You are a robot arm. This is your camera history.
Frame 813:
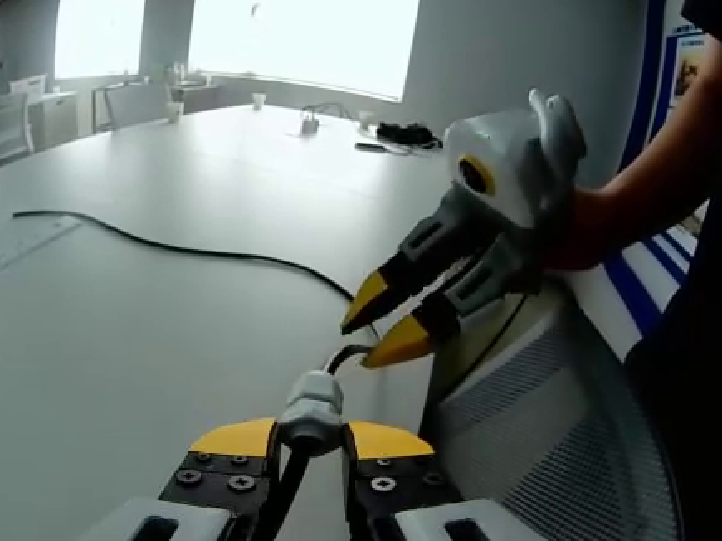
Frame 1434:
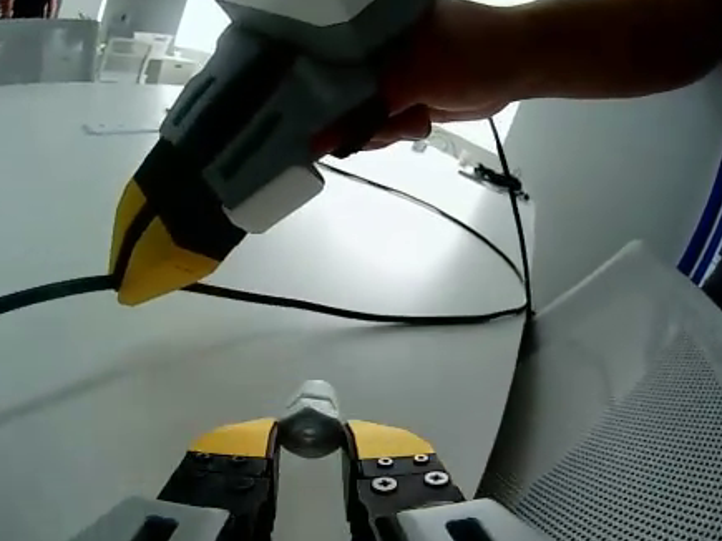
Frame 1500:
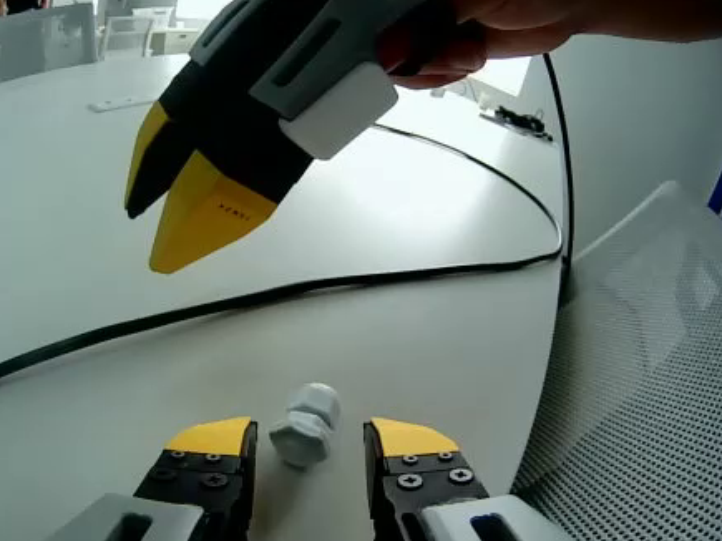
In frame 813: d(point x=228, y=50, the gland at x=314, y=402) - 3175 millimeters
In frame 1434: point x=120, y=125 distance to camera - 439 millimeters
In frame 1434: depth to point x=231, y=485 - 67 millimeters
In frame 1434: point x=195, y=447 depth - 79 millimeters
